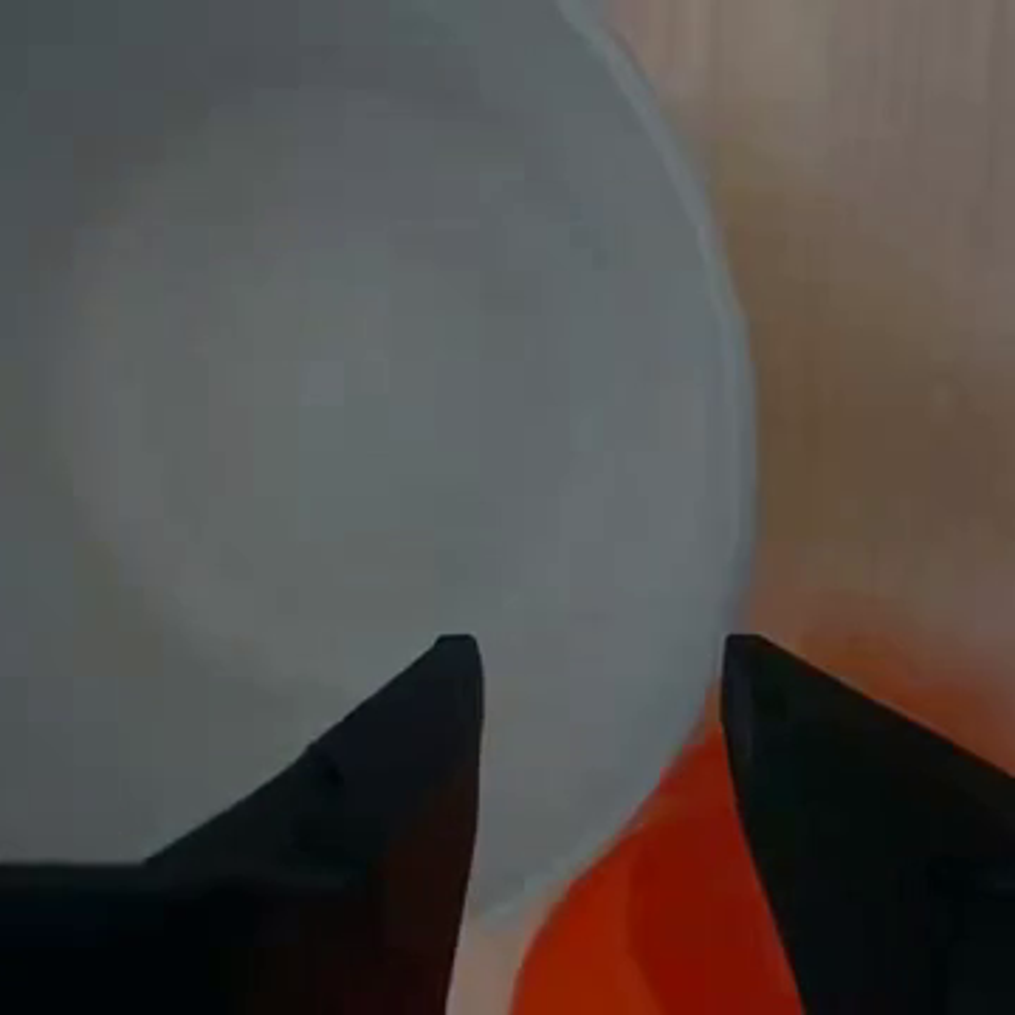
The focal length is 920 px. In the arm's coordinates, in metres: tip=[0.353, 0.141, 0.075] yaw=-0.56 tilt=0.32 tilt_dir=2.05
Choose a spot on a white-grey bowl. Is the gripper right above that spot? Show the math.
White-grey bowl: pixel (187, 424)
Spot straight below the gripper: (686, 545)
Error right in the image ≈ -0.105 m
Error up in the image ≈ 0.023 m
Image right, in the arm's axes = (cos(yaw), sin(yaw)) = (cos(-0.56), sin(-0.56)) = (0.847, -0.531)
Image up, in the arm's axes = (-sin(yaw), cos(yaw)) = (0.531, 0.847)
Move = error right × image right + error up × image up = -0.105 × (0.847, -0.531) + 0.023 × (0.531, 0.847) = (-0.077, 0.075) m
New position = tip + move = (0.353, 0.141) + (-0.077, 0.075) = (0.276, 0.216) m
Distance to move = √((-0.077)² + 0.075²) = 0.107 m
Lined up (within 0.02 m)? 0.107 ≥ 0.02, so no
